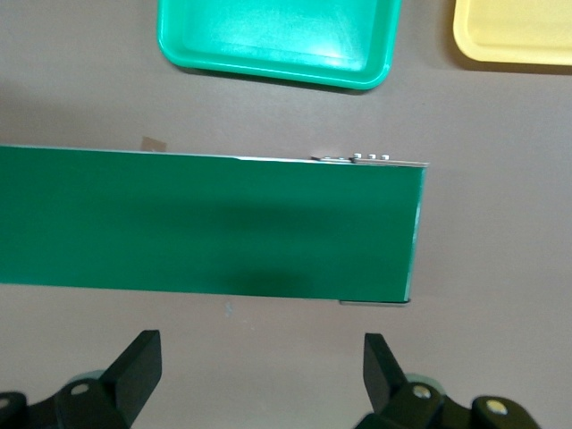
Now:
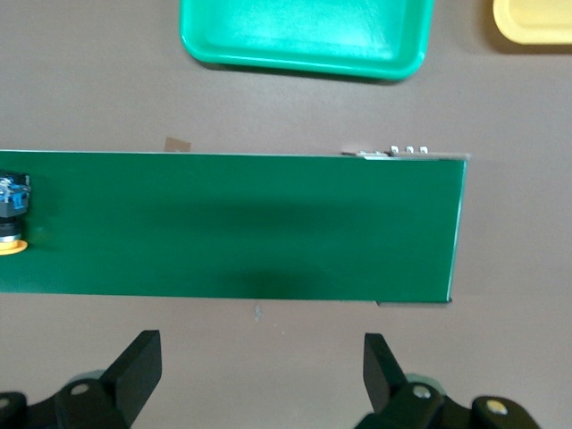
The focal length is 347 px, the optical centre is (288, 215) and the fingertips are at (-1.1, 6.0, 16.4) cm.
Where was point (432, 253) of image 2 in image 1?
[391, 255]
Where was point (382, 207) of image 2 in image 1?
[345, 210]
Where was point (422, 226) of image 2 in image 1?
[382, 229]
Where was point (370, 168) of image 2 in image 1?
[337, 173]
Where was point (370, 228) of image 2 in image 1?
[335, 230]
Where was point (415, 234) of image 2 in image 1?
[375, 237]
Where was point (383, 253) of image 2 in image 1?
[346, 254]
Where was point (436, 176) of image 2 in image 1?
[396, 182]
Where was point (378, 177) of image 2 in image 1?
[345, 182]
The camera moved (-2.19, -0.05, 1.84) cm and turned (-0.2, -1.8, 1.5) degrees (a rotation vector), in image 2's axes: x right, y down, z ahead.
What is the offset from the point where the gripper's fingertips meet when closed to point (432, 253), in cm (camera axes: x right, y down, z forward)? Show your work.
Same point in image 1: (391, 255)
Lens distortion: small
With the camera's turn undone = (391, 255) rotated by (0.2, 1.8, -1.5) degrees = (404, 251)
Parallax in x = 404 - 432 = -28 px
Pixels from centre = 404 - 288 = 116 px
Depth = (focal length × move right - pixels from centre × move ahead) / parallax = (347 × (-2.19) - 116 × 1.84) / (-28) = (-759.93 - 213.44) / (-28) = -973.37 / (-28) = 34.8 cm
Right of the camera = (x - centre x) × depth / focal length = (432 - 288) × 34.8 / 347 = 14.4 cm
Down from the camera = (y - centre y) × depth / focal length = (253 - 215) × 34.8 / 347 = 3.8 cm
From the fingertips = (right, down, depth) - fingertips = (14.4, 3.8, 34.8) - (-1.1, 6.0, 16.4) = (15.5, -2.2, 18.4) cm
If I closed now, would that point be between the fingertips? no
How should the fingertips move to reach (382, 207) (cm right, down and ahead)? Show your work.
Same point in image 1: (345, 210)
Lens distortion: small
With the camera's turn undone = (345, 210) rotated by (0.2, 1.8, -1.5) degrees = (356, 207)
Parallax in x = 356 - 382 = -26 px
Pixels from centre = 356 - 288 = 68 px
Depth = (focal length × move right - pixels from centre × move ahead) / parallax = (347 × (-2.19) - 68 × 1.84) / (-26) = (-759.93 - 125.12) / (-26) = -885.05 / (-26) = 34.0 cm
Right of the camera = (x - centre x) × depth / focal length = (382 - 288) × 34.0 / 347 = 9.2 cm
Down from the camera = (y - centre y) × depth / focal length = (207 - 215) × 34.0 / 347 = -0.8 cm
From the fingertips = (right, down, depth) - fingertips = (9.2, -0.8, 34.0) - (-1.1, 6.0, 16.4) = (10.3, -6.8, 17.6) cm
If I closed now, would that point be between the fingertips? no
